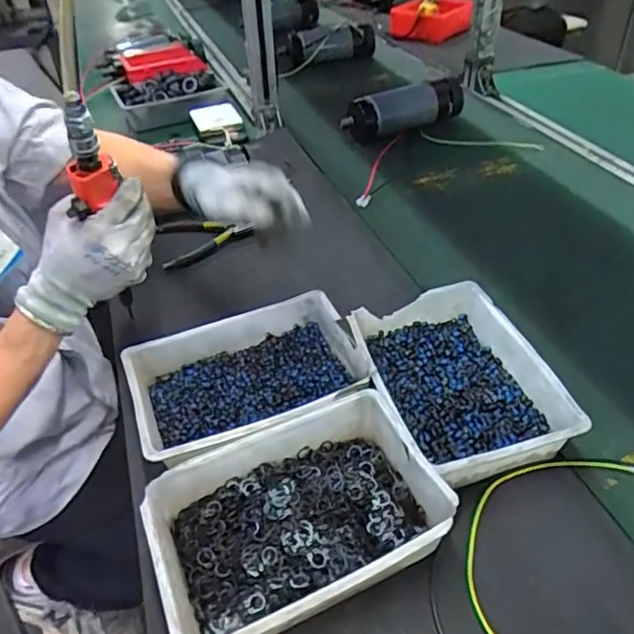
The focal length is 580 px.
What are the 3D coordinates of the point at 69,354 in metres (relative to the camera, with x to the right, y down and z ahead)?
(-0.316, 0.048, 0.741)

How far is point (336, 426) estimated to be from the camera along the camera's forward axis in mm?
491

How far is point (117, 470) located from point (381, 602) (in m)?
0.445

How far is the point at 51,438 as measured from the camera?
0.735m

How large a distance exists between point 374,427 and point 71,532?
491mm

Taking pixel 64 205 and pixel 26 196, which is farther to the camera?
pixel 26 196

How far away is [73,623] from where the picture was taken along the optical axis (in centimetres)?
92.4

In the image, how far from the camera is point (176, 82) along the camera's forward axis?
112.5 cm

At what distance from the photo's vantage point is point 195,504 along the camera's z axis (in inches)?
18.15

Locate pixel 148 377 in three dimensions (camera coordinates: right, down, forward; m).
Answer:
(-0.166, 0.060, 0.572)

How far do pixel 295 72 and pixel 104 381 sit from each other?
3.046ft

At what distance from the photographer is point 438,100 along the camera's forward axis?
1073 millimetres

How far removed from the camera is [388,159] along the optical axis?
96.5 cm

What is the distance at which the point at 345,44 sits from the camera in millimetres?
1442

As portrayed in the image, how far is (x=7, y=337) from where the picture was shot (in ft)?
1.762

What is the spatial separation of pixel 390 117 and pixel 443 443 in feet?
2.333

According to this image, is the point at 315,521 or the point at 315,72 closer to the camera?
the point at 315,521

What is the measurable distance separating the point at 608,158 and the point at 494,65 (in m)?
0.403

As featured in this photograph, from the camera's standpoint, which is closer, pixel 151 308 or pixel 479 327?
pixel 479 327

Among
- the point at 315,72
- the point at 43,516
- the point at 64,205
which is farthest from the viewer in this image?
the point at 315,72

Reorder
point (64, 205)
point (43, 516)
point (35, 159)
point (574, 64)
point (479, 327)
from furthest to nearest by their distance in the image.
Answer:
point (574, 64) → point (43, 516) → point (35, 159) → point (479, 327) → point (64, 205)

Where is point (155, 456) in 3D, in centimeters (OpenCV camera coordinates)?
(-12.6, 10.9, 45.4)

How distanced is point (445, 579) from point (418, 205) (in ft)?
1.926
